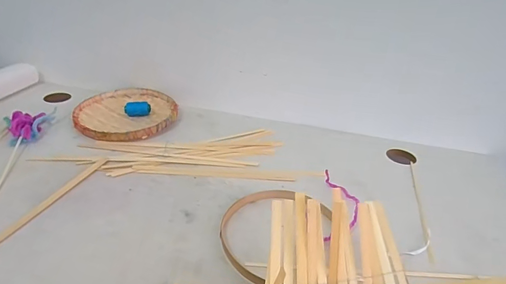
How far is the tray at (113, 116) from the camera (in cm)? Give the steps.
Edge pixels: (71, 115), (178, 115)
True span ≈ 23.6 cm
Span in pixels = 178 - 71 = 107 px
Focal length ≈ 340 px
Distance from the camera = focal length · true span / span in pixels = 340 · 23.6 / 107 = 75.0 cm
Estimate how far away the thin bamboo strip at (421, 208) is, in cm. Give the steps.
Edge pixels: (412, 162), (432, 264)
True span ≈ 17.6 cm
Span in pixels = √((432 - 412)² + (264 - 162)²) = 104 px
Distance from the camera = focal length · true span / span in pixels = 340 · 17.6 / 104 = 57.5 cm
